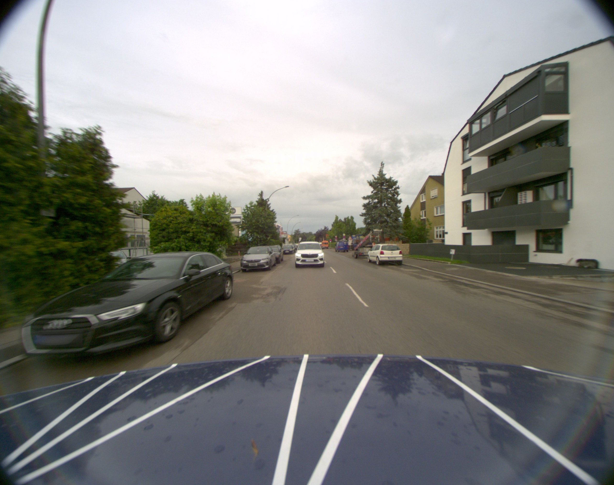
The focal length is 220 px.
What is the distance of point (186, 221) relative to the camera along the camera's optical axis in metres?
12.8

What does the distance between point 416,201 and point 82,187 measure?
39396mm

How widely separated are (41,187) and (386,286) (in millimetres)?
9728

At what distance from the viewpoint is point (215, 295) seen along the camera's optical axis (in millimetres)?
5314

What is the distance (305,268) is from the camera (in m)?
14.2

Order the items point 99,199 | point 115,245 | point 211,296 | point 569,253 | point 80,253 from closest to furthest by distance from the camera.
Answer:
point 211,296, point 80,253, point 99,199, point 115,245, point 569,253

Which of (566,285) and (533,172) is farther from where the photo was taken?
(533,172)

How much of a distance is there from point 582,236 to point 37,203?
2076 cm

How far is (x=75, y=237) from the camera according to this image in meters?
5.55

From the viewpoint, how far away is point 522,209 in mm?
12612

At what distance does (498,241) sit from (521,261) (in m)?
2.63

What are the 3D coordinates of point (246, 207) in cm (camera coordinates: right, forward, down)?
(-867, 3109, -495)

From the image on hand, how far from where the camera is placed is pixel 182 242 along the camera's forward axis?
12.7 meters

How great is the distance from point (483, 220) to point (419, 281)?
10.2m

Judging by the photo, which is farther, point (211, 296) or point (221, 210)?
point (221, 210)

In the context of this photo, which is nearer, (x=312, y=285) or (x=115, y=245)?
(x=115, y=245)

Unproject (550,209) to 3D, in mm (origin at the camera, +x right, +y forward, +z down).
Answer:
(12847, 11611, -1732)

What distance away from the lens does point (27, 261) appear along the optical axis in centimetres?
417

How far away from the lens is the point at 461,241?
1982 cm

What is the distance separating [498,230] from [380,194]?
15655mm

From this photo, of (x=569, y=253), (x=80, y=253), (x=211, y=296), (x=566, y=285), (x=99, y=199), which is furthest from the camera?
(x=569, y=253)

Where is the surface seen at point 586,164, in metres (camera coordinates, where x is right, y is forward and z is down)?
(13.86, 10.96, -3.86)

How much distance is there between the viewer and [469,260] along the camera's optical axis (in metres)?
13.9
